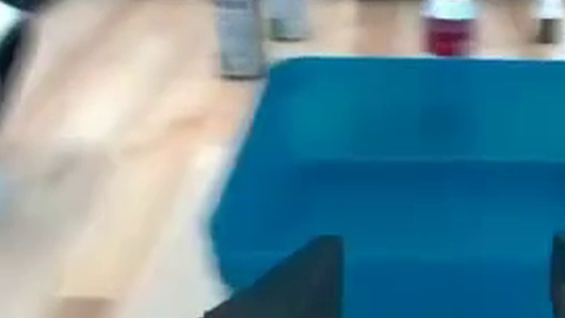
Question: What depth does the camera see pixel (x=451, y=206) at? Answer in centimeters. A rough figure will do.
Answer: 37 cm

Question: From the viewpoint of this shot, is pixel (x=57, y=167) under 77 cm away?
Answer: yes

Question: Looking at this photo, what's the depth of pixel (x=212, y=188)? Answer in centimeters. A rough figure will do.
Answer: 42 cm

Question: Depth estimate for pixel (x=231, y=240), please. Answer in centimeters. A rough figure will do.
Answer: 29 cm

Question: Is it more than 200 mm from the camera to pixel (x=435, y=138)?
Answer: yes

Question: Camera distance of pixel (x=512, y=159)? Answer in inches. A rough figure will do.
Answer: 16 in

